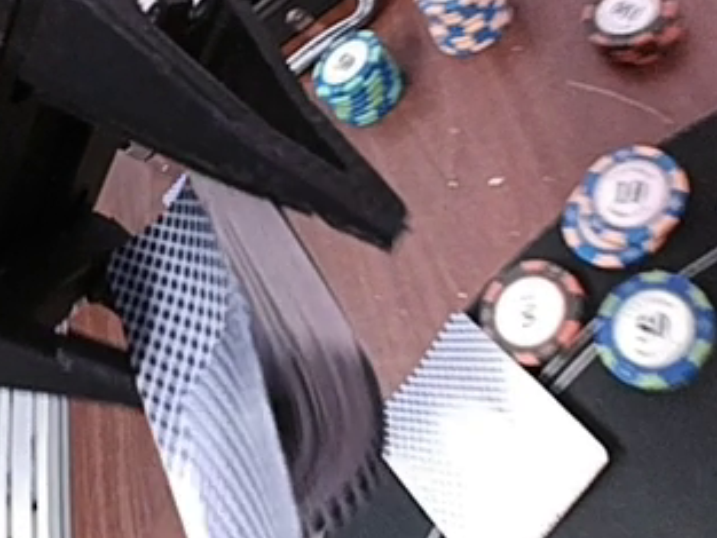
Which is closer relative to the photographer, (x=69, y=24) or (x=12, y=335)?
(x=69, y=24)

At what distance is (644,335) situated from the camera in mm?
244

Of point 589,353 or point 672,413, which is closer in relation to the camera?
point 672,413

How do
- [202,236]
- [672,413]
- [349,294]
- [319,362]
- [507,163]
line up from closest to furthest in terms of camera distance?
[319,362] → [202,236] → [672,413] → [507,163] → [349,294]

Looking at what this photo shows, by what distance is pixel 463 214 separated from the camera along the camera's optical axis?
1.066ft

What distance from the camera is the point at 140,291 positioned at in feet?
0.550

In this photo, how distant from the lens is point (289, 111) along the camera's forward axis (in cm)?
15.9

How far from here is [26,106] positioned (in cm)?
13.9

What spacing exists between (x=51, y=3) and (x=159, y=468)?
0.973ft

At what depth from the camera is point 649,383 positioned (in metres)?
0.238

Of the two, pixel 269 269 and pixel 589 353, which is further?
pixel 589 353

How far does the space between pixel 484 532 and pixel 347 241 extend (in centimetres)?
15.6

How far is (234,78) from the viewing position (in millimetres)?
164

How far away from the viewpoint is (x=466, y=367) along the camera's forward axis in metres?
0.284

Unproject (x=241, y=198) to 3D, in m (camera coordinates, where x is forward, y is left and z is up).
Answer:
(0.135, 0.020, 0.013)

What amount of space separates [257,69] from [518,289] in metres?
0.153

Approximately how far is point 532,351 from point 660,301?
0.161 ft

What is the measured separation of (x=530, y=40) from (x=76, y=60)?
0.266 meters

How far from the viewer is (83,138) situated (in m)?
0.174

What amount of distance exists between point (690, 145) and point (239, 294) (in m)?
0.214

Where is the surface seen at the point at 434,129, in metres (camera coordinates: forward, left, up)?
(0.358, -0.035, 0.065)

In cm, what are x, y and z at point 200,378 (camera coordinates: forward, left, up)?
(14.4, 3.0, -2.1)

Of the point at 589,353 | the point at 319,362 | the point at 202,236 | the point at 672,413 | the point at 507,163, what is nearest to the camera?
the point at 319,362
